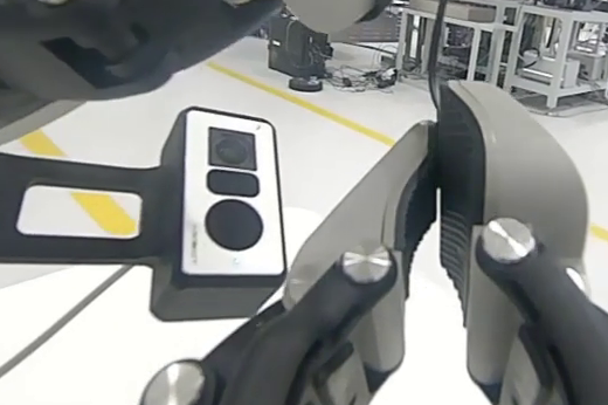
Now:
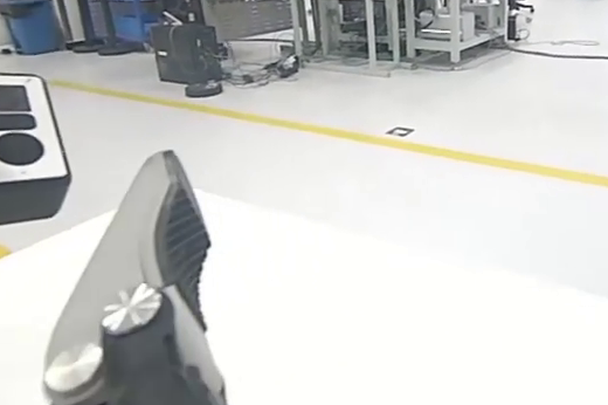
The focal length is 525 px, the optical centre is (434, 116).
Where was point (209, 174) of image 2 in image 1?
[298, 169]
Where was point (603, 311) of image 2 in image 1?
out of view
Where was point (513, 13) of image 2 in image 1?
out of view
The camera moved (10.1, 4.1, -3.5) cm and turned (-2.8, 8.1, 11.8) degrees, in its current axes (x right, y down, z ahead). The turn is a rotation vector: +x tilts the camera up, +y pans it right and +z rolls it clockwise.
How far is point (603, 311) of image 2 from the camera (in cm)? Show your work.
In image 1: out of view, so can't triangulate
Depth ≈ 46.1 cm
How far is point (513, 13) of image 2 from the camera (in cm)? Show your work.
In image 1: out of view, so can't triangulate
Depth ≈ 495.4 cm
